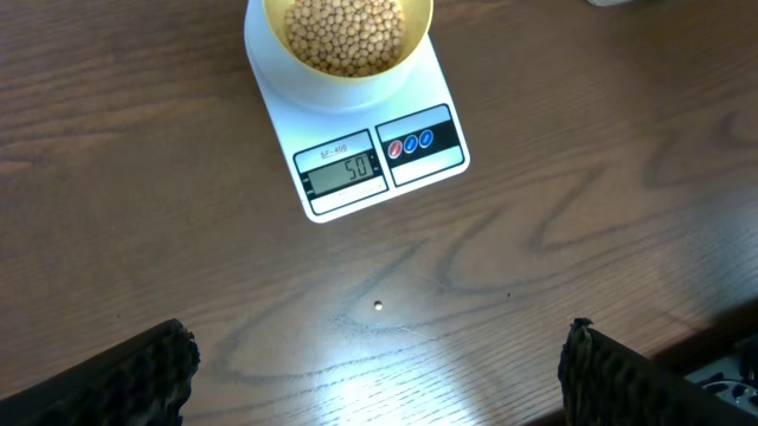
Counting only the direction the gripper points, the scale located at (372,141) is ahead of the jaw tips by 25 cm.
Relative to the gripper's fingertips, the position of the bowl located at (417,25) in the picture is higher.
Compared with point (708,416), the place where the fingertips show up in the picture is higher.
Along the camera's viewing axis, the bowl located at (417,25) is 29 cm out.
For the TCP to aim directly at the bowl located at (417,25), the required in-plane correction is 3 cm right and 7 cm up.
